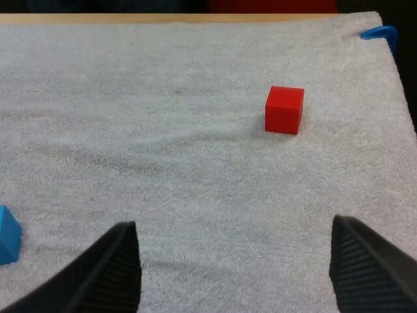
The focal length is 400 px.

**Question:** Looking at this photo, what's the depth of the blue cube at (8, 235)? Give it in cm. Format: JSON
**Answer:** {"estimate_cm": 38.4}

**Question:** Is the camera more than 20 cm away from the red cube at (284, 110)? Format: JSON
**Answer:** {"estimate": true}

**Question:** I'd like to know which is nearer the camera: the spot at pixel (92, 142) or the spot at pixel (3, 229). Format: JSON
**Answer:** {"estimate": "spot at pixel (3, 229)"}

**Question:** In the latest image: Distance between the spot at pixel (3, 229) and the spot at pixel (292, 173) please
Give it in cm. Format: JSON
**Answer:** {"estimate_cm": 29.6}

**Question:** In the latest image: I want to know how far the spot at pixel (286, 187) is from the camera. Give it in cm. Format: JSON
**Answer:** {"estimate_cm": 42.6}

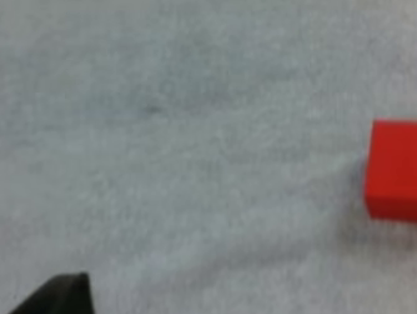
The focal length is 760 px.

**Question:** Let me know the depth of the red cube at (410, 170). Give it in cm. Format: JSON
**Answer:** {"estimate_cm": 35.7}

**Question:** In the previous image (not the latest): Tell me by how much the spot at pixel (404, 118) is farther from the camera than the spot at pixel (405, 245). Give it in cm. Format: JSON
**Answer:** {"estimate_cm": 11.8}

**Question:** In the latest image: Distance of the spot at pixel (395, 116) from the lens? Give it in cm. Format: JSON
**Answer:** {"estimate_cm": 40.8}

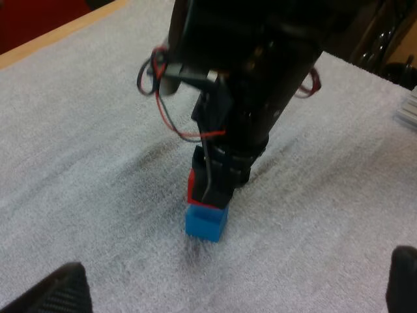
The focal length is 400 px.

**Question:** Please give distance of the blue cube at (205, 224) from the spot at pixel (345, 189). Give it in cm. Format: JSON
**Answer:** {"estimate_cm": 18.3}

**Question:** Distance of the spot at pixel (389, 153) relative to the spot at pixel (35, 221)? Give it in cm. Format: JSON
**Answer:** {"estimate_cm": 43.5}

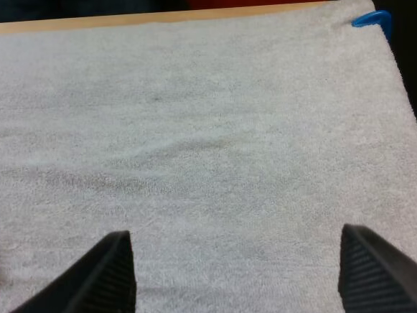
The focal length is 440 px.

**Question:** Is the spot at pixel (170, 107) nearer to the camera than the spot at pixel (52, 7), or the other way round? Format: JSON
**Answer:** {"estimate": "spot at pixel (170, 107)"}

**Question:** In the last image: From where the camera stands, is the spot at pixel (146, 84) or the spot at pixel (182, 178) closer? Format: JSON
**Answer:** {"estimate": "spot at pixel (182, 178)"}

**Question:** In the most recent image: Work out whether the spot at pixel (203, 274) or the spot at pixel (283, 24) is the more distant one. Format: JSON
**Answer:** {"estimate": "spot at pixel (283, 24)"}

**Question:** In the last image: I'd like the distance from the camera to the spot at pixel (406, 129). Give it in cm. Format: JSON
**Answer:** {"estimate_cm": 46.9}

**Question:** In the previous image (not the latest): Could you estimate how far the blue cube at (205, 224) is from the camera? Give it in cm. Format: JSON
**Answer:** {"estimate_cm": 40.8}

